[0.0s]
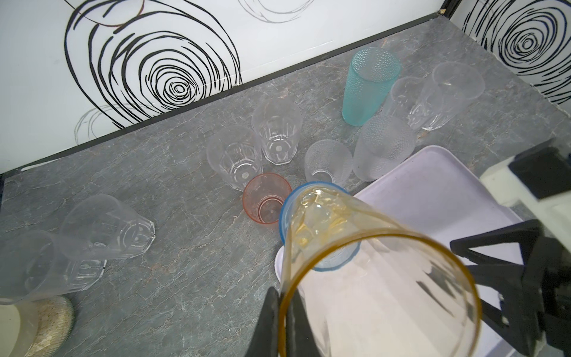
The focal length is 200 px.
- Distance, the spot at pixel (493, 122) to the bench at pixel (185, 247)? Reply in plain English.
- Around 0.646 m, point to point.
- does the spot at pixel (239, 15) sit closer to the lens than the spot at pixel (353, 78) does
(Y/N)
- N
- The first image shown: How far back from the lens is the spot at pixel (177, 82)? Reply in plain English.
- About 0.452 m.
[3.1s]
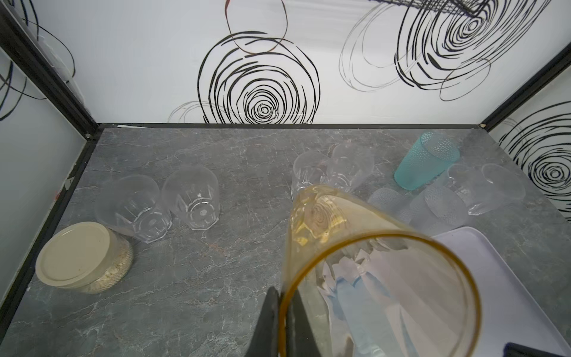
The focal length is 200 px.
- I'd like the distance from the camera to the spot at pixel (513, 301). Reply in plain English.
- Maybe 0.370 m.
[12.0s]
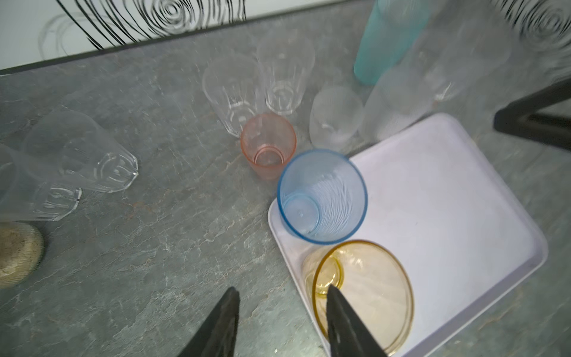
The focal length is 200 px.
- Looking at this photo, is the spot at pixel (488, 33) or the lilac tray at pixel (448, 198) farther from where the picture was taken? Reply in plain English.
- the spot at pixel (488, 33)
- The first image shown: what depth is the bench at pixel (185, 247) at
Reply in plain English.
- I'd estimate 0.345 m.
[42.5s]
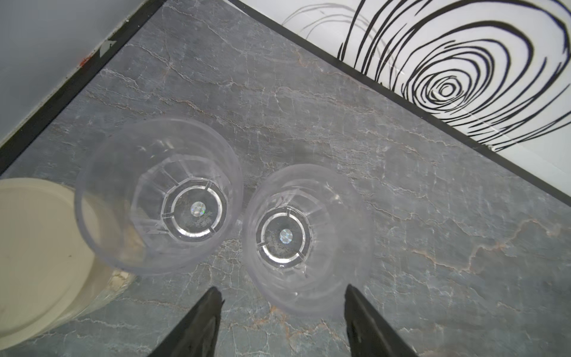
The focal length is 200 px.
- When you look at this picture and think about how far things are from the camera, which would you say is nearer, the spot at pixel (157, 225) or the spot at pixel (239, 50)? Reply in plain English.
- The closer one is the spot at pixel (157, 225).
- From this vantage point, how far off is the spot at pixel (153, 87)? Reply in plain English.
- Its depth is about 0.217 m.
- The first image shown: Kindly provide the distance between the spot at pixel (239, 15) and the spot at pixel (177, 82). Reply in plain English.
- About 0.188 m.
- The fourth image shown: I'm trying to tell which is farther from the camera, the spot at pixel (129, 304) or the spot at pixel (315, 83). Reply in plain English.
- The spot at pixel (315, 83) is further away.
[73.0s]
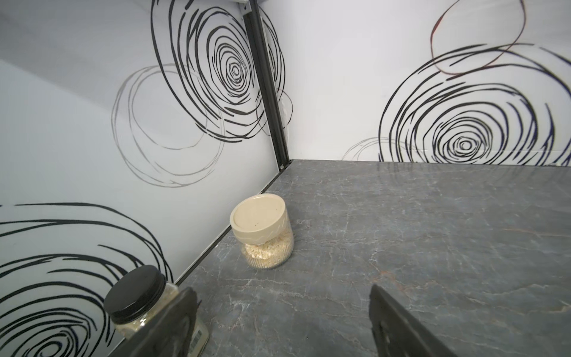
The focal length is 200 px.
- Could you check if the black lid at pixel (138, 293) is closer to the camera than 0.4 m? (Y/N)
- Y
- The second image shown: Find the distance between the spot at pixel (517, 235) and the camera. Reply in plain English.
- Its depth is about 0.455 m.
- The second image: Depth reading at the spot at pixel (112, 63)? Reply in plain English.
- Somewhere near 0.426 m.
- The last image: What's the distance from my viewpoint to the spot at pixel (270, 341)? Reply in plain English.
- 0.210 m or so.
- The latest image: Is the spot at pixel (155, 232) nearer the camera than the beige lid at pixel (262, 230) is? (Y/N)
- N
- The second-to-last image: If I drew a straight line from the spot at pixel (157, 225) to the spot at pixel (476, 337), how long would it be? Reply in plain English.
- Close to 0.357 m.
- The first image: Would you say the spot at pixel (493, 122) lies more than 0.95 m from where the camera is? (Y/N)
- N
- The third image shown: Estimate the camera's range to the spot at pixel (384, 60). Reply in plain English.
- The camera is 0.339 m from the spot at pixel (384, 60).
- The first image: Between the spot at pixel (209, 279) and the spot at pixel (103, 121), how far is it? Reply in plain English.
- Roughly 0.414 m.
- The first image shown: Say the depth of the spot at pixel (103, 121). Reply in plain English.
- The depth is 0.447 m.
